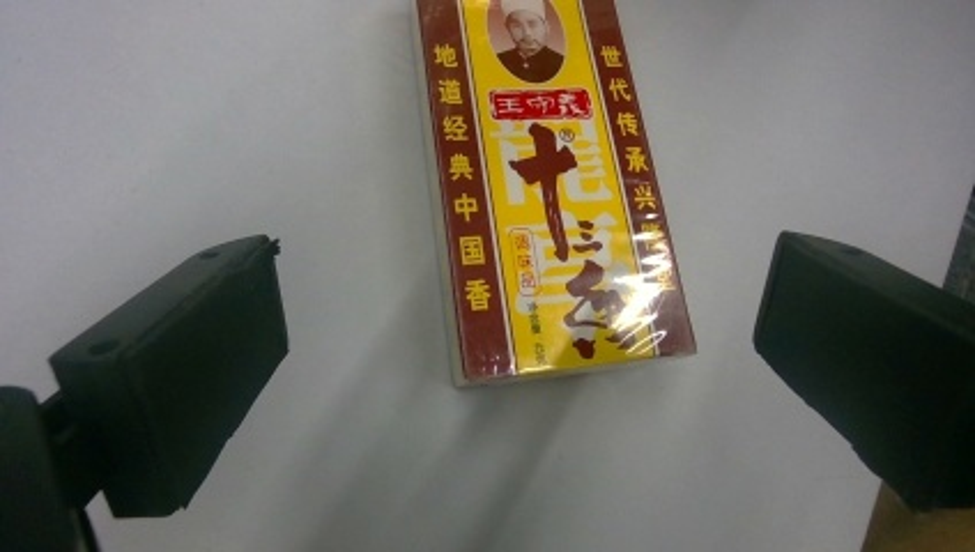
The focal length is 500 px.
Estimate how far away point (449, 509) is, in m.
0.124
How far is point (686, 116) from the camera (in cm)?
17.2
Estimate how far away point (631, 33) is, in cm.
17.7
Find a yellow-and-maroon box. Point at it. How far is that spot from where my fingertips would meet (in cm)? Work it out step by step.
Where the fingertips would meet: pixel (509, 254), depth ≈ 10.8 cm
Yellow-and-maroon box: pixel (566, 304), depth ≈ 12.0 cm
Ahead = object depth - fingertip depth = 12.0 - 10.8 = 1.2 cm
Right of the fingertips ≈ 1.4 cm
Down from the fingertips ≈ 1.1 cm
Straight-line distance = √(ahead² + right² + down²) = √(1.2² + 1.4² + 1.1²) = 2.1 cm
